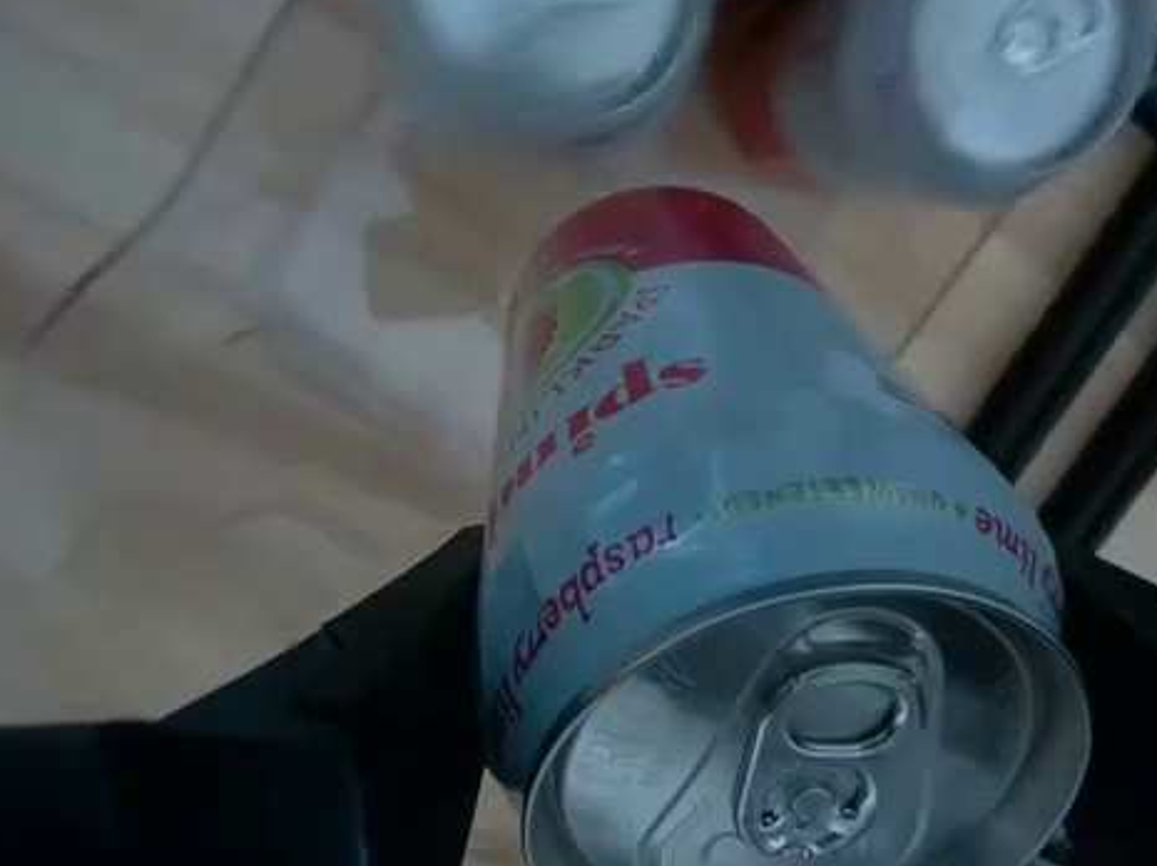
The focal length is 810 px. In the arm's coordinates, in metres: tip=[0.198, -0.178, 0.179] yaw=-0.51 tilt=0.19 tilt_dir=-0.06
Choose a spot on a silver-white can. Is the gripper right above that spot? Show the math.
Silver-white can: pixel (488, 36)
Spot straight below the gripper: (739, 561)
Gap right in the picture ≈ -0.031 m
Gap up in the picture ≈ 0.080 m
Picture right, in the arm's axes = (cos(yaw), sin(yaw)) = (cos(-0.51), sin(-0.51)) = (0.873, -0.488)
Picture up, in the arm's axes = (-sin(yaw), cos(yaw)) = (0.488, 0.873)
Move = gap right * picture right + gap up * picture up = -0.031 * (0.873, -0.488) + 0.080 * (0.488, 0.873) = (0.012, 0.085) m
Goal = tip + move = (0.198, -0.178) + (0.012, 0.085) = (0.210, -0.093) m
Length of the move = sqrt(0.012^2 + 0.085^2) = 0.086 m
Lined up (within 0.02 m)? 0.086 >= 0.02, so no
